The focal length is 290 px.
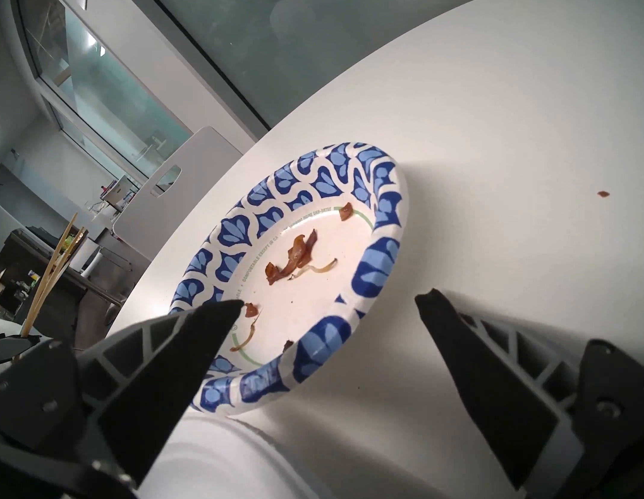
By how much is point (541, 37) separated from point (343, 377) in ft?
1.011

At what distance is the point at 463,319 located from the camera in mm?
86

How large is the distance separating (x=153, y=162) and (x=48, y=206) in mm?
3833

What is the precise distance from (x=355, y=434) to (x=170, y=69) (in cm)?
127.5

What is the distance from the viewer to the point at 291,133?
1.419 ft

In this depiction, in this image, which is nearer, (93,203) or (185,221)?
(185,221)

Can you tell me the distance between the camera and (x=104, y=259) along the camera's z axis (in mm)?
3863

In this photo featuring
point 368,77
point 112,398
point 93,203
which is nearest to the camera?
point 112,398

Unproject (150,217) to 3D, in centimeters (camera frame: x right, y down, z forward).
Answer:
(-52.0, -9.4, 84.9)

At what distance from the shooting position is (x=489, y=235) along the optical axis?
0.135 metres

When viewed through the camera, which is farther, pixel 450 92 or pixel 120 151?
pixel 120 151

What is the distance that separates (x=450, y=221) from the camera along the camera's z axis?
155 mm

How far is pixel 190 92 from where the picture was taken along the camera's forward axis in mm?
1039

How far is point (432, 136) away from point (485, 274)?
0.422 ft

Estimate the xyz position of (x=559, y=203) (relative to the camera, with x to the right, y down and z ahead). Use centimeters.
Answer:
(11.0, -2.0, 11.9)

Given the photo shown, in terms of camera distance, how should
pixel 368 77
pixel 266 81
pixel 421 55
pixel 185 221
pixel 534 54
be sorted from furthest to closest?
pixel 266 81 > pixel 185 221 > pixel 368 77 > pixel 421 55 > pixel 534 54

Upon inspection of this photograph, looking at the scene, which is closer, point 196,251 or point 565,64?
point 565,64

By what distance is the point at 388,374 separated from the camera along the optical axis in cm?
12.7

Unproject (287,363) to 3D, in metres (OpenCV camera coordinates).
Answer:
(-0.013, 0.042, 0.109)

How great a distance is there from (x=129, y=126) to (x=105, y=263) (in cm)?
253.7

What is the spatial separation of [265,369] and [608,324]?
126 millimetres

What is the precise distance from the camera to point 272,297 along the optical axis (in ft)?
0.697

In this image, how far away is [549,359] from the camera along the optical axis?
6.5 cm
